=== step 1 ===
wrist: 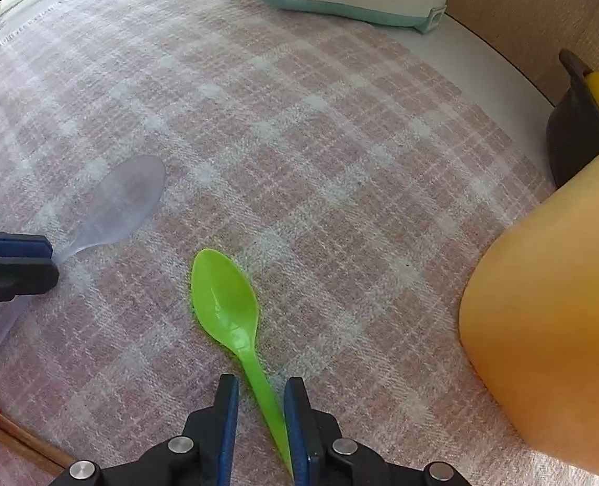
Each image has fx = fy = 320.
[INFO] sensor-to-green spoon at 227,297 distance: 127 millimeters
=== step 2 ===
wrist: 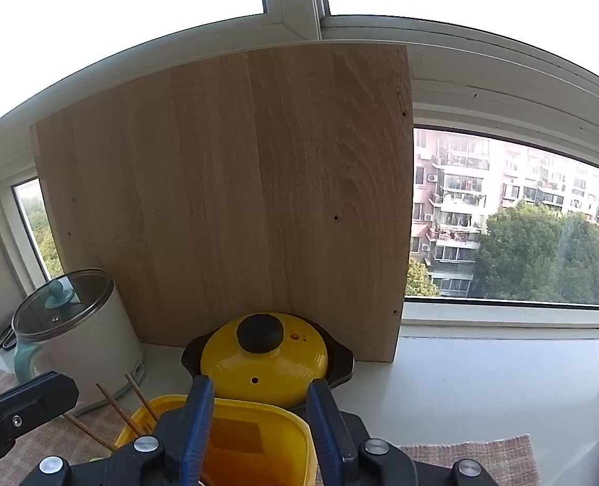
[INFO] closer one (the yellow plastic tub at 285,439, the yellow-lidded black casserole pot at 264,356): The yellow plastic tub
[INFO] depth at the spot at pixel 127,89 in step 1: 170 millimeters
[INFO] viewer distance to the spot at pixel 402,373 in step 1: 128 millimeters
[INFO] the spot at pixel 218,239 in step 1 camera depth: 140 millimeters
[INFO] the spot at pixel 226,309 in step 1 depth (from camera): 125 millimeters
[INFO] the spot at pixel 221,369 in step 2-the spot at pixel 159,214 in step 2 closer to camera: The spot at pixel 221,369 in step 2
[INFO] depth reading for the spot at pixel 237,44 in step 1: 191 millimeters
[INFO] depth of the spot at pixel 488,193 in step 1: 168 millimeters
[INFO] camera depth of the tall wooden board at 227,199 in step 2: 382 millimeters
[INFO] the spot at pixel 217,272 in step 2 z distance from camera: 419 millimeters
